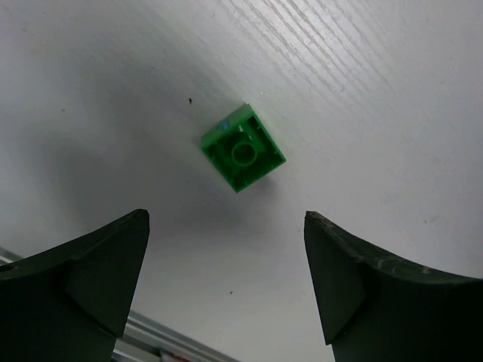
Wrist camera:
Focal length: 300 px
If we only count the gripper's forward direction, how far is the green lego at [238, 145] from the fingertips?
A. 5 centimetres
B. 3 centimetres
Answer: B
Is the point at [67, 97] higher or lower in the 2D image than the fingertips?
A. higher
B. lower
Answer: A
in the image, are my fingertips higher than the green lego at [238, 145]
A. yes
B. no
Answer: B
